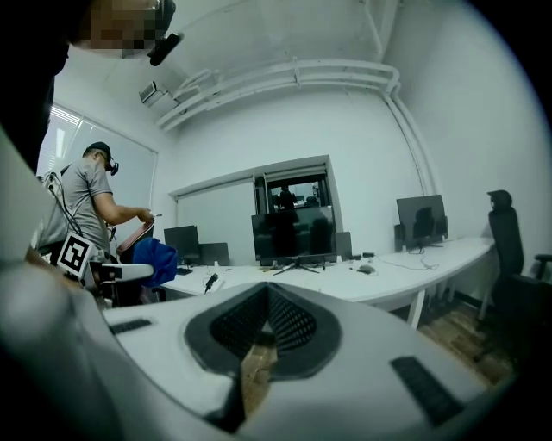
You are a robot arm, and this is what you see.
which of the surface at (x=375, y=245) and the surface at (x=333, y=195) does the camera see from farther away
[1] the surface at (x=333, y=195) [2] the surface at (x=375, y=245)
[1]
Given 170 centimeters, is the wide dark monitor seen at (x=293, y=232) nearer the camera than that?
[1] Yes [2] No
[1]
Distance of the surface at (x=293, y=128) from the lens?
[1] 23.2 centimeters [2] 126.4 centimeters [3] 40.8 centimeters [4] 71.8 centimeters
[2]
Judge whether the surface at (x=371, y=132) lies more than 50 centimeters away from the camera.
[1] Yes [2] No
[1]
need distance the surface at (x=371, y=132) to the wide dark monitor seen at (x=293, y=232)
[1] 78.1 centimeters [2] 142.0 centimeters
[2]
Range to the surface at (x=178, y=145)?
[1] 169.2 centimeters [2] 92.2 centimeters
[1]
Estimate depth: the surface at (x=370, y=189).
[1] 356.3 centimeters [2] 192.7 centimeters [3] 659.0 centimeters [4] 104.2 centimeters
[4]
